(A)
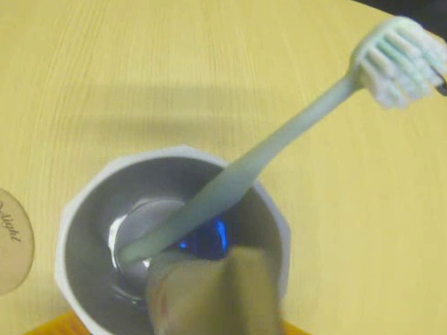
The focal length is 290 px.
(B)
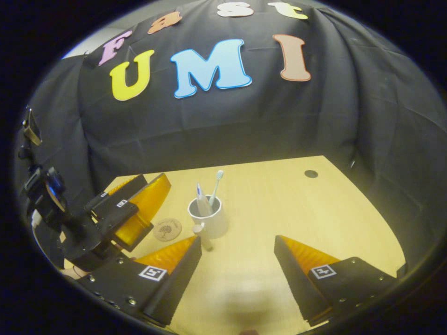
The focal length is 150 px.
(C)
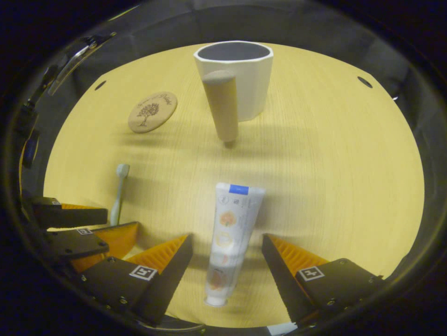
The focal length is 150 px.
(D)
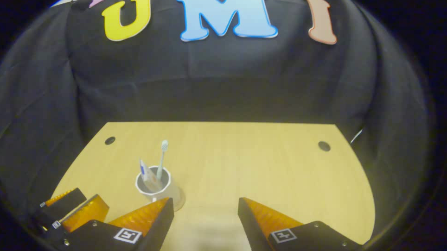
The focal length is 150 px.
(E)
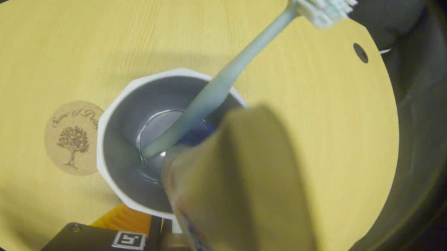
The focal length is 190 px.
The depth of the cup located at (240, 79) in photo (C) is 10.9 centimeters.
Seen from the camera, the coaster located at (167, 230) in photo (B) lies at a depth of 36.1 centimeters.
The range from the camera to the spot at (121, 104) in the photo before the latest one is 67.3 centimeters.
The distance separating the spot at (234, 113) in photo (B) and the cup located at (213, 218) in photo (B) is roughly 49.6 centimeters.
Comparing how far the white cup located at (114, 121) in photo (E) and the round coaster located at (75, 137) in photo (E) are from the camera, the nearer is the white cup.
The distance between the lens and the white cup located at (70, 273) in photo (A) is 7.5 centimeters.
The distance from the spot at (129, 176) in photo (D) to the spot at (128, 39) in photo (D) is 66.3 centimeters.
